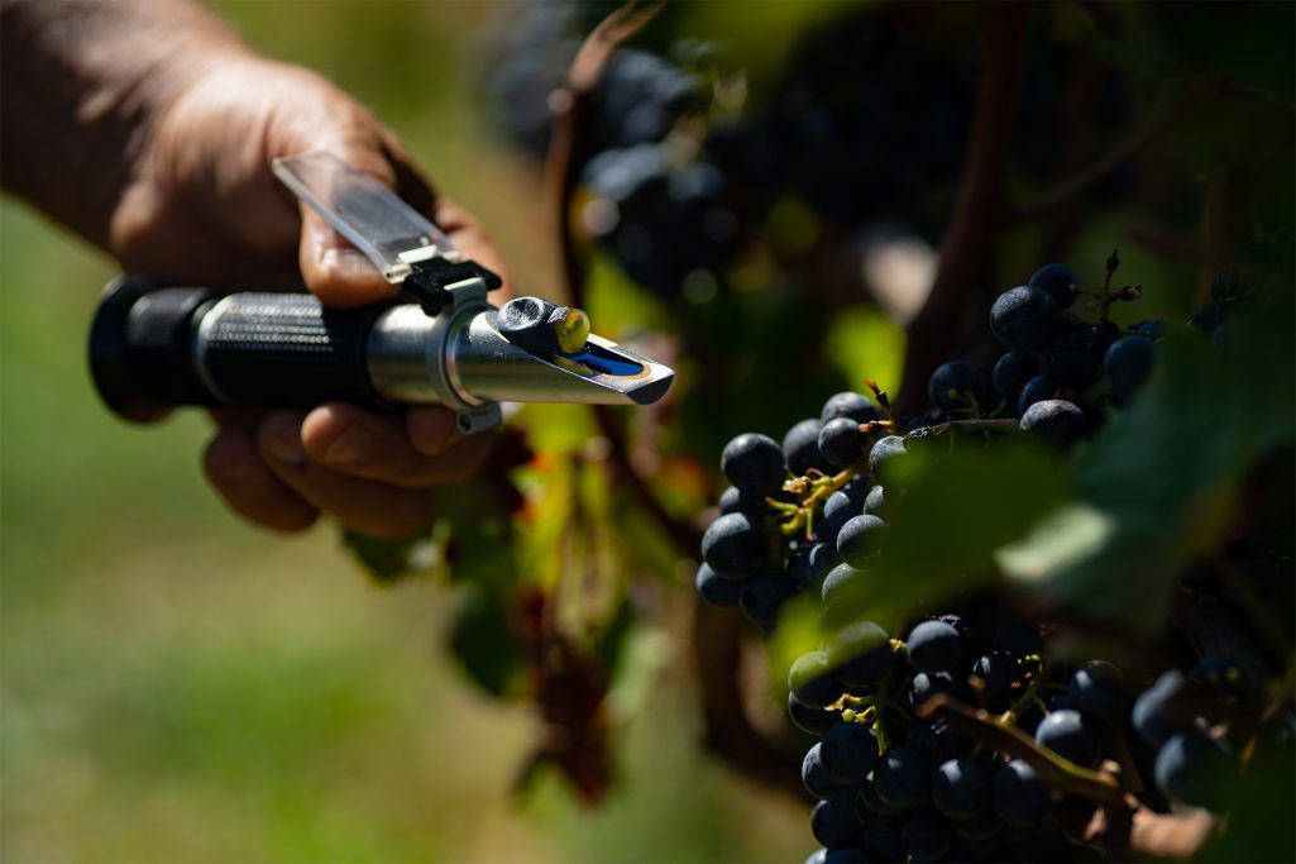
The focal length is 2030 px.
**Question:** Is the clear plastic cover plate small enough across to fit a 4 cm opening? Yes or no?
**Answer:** Yes.

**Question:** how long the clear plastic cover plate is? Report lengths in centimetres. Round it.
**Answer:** 6 cm.

